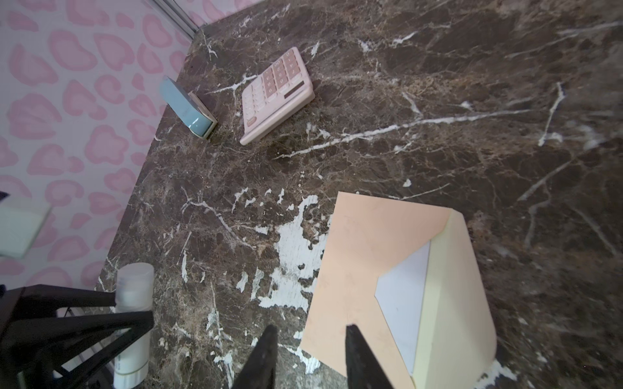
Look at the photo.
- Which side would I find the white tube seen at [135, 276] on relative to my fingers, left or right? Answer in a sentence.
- The white tube seen at [135, 276] is positioned to the gripper's left.
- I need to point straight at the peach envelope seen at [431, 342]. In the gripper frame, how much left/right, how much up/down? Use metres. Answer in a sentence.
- To center the peach envelope seen at [431, 342] on the tool axis, the gripper moves 0.100 m right and 0.091 m down.
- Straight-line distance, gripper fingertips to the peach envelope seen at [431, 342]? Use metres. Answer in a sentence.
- The gap from the gripper tips to the peach envelope seen at [431, 342] is around 0.143 m.
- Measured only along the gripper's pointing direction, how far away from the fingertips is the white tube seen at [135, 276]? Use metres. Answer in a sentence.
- The along-axis distance from the fingertips to the white tube seen at [135, 276] works out to 0.075 m.
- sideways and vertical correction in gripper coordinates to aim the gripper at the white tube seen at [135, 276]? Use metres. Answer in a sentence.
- The in-plane displacement from the gripper axis to the white tube seen at [135, 276] amounts to 0.145 m left and 0.052 m down.
